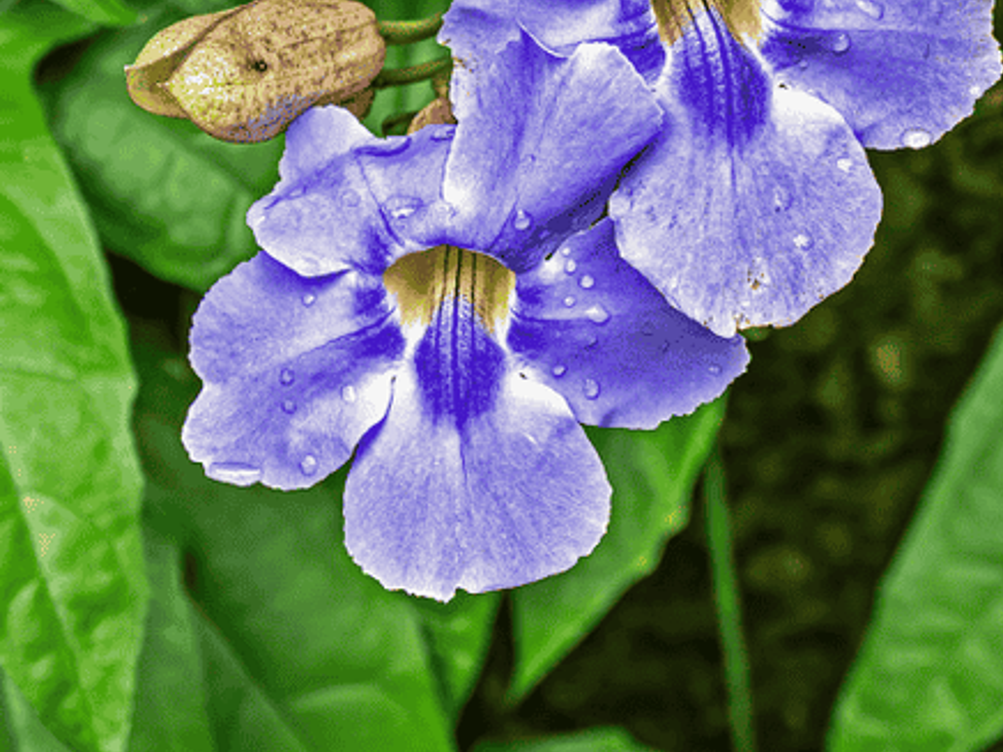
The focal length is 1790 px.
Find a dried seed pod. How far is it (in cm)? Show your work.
Position in the image: (261, 63)
Edges: (127, 90), (383, 40)
Size in pixels = √((383 − 127)² + (90 − 40)²) = 261 px
Actual size ≈ 3.2 cm
Depth = focal length × actual size / size in pixels = 1790 × 3.2 / 261 = 21.9 cm
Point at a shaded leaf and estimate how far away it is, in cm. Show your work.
Position in the image: (622, 546)
Edges: (511, 695), (721, 398)
Size in pixels = √((721 − 511)² + (695 − 398)²) = 364 px
Actual size ≈ 6.1 cm
Depth = focal length × actual size / size in pixels = 1790 × 6.1 / 364 = 30.0 cm
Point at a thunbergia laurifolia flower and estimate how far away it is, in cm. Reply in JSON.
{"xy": [751, 24], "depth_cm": 22.8}
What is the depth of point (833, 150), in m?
0.214
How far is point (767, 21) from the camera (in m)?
0.228
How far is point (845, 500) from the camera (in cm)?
37.9
